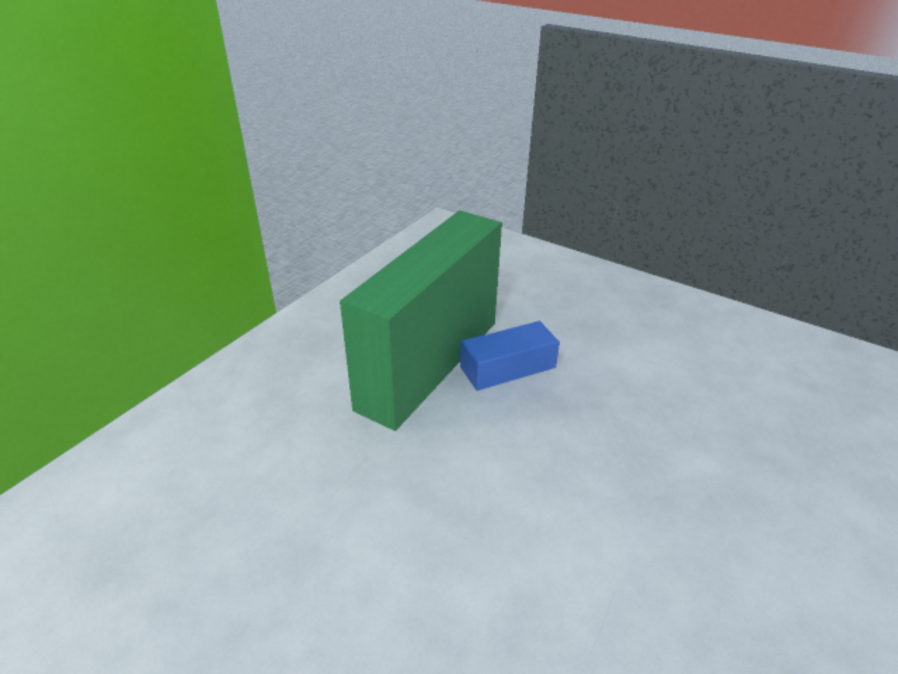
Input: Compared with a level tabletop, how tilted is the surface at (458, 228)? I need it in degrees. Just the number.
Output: 0
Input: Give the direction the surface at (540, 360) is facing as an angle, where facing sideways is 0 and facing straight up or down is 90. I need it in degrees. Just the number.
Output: 0
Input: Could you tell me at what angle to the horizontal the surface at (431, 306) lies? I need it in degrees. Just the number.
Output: 90
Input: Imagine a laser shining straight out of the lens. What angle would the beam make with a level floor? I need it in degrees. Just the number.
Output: 38
